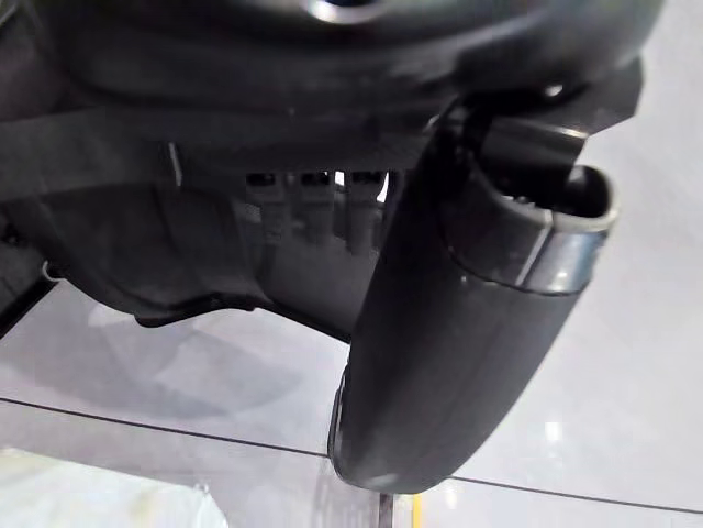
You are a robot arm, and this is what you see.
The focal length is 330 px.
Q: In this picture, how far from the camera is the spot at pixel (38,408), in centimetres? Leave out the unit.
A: 72.4
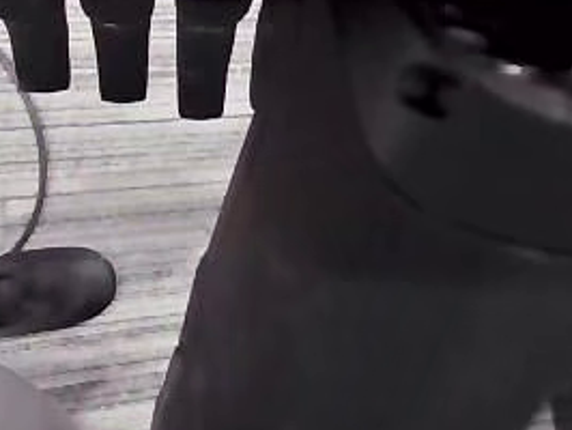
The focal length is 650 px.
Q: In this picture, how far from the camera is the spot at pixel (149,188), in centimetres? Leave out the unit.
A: 63.5
